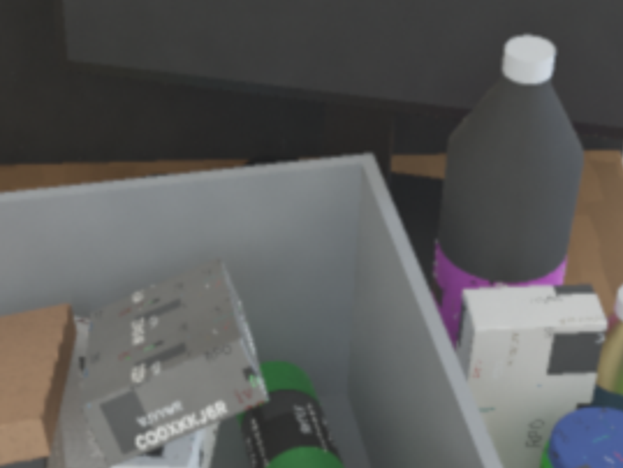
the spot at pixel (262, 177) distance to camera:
1.02 m.
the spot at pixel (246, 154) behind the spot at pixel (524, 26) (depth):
0.25 m.
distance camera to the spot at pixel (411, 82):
1.21 m.
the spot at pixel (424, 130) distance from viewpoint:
1.42 m.
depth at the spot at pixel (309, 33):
1.20 m.
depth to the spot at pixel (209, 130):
1.40 m.
